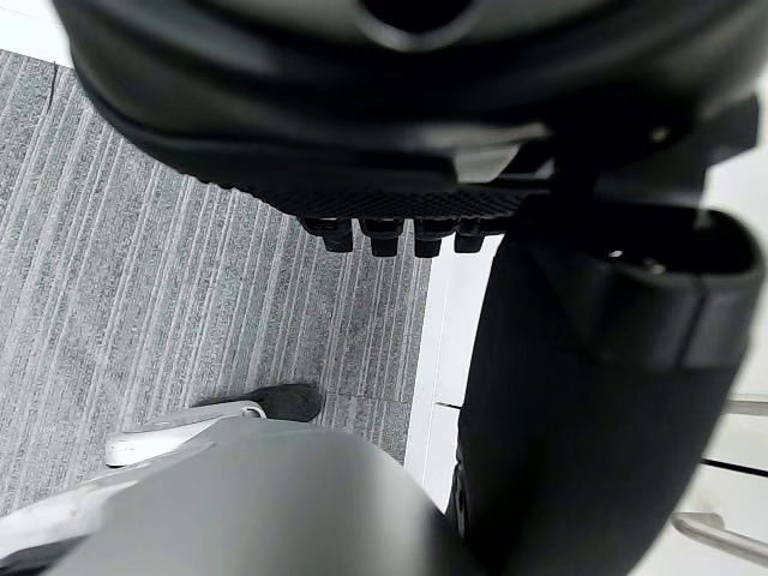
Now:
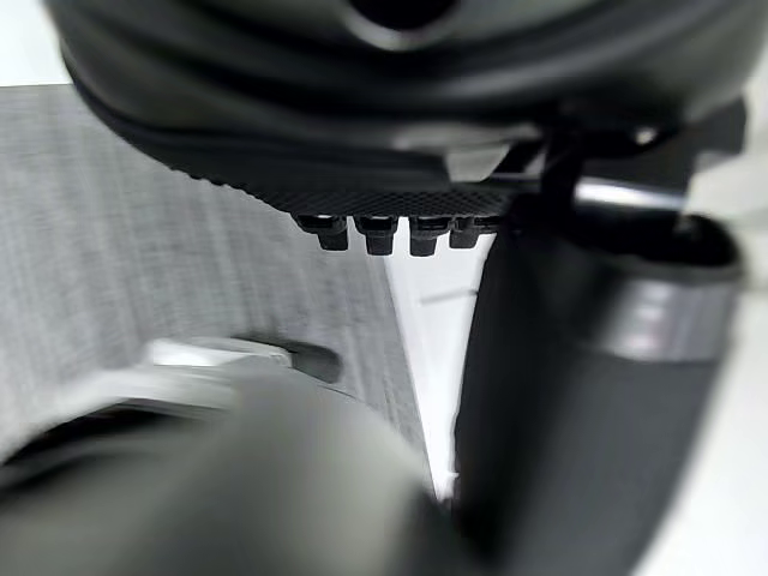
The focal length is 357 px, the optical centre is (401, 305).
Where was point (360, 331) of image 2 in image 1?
[365, 407]
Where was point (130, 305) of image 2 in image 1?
[163, 306]
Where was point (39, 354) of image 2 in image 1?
[61, 320]
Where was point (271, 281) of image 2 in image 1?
[299, 329]
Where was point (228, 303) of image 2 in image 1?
[251, 335]
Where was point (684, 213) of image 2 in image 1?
on the gripper
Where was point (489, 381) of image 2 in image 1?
on the gripper
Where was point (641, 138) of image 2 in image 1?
moved
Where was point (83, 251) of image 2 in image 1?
[147, 245]
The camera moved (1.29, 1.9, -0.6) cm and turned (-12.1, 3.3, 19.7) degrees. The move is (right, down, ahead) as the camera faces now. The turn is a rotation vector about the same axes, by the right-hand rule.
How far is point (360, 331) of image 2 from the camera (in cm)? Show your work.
Same point in image 1: (365, 407)
Lens distortion: small
Without the rotation = (365, 407) rotated by (12.1, -3.3, -19.7) degrees = (369, 340)
Parallax in x = 369 - 360 = 9 px, too small to triangulate
Depth: about 64.9 cm
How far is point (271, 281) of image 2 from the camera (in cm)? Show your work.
Same point in image 1: (299, 329)
Lens distortion: small
Without the rotation = (299, 329) rotated by (12.1, -3.3, -19.7) degrees = (278, 292)
Parallax in y = 292 - 281 = 11 px
Pixels from centre = 292 - 305 = -13 px
Depth = (focal length * move down - pixels from centre * move ahead) / parallax = (357 * 1.9 - (-13) * (-0.6)) / 11 = (678.3 - 7.8) / 11 = 670.5 / 11 = 61.0 cm
